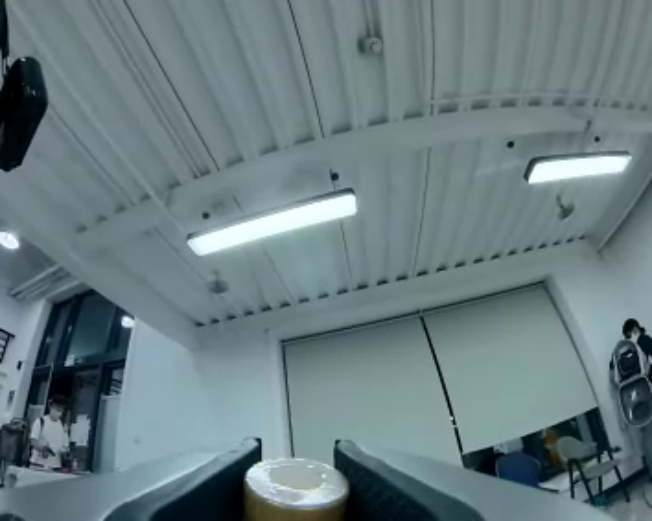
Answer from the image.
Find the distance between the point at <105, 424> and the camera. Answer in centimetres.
311.4 centimetres
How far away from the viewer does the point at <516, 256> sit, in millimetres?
3223 millimetres
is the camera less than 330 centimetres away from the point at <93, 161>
Yep
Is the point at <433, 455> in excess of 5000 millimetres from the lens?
Nope
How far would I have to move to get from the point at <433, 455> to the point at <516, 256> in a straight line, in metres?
2.565 metres
